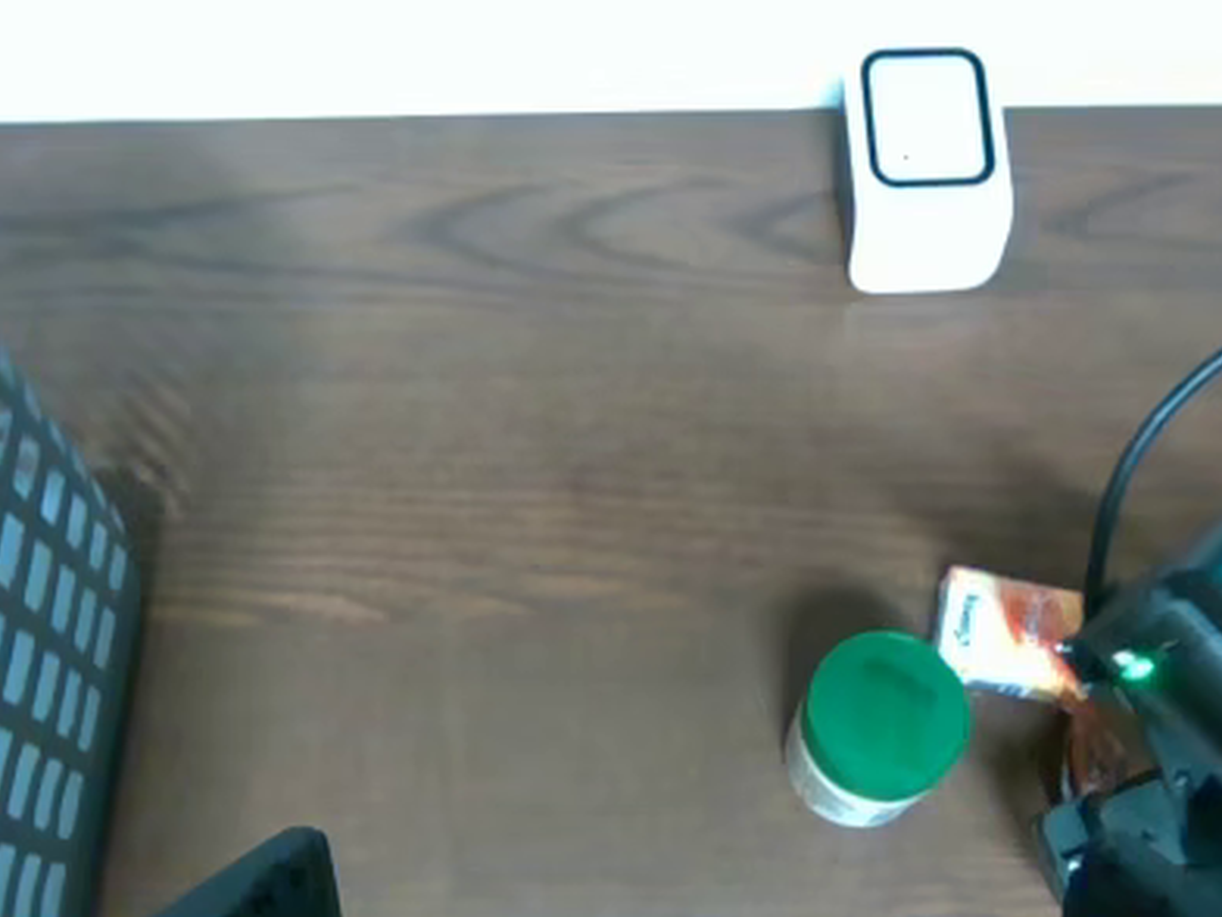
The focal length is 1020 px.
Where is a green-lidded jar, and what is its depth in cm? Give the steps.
Location: (880, 725)
Endpoints: (813, 670), (930, 787)
Size in pixels = √((930 - 813)² + (787 - 670)²) = 165 px
Real size ≈ 6.4 cm
Distance from the camera = focal length · real size / size in pixels = 1020 · 6.4 / 165 = 39.6 cm
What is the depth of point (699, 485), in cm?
54.0
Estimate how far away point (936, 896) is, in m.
0.455
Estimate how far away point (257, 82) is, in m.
0.618
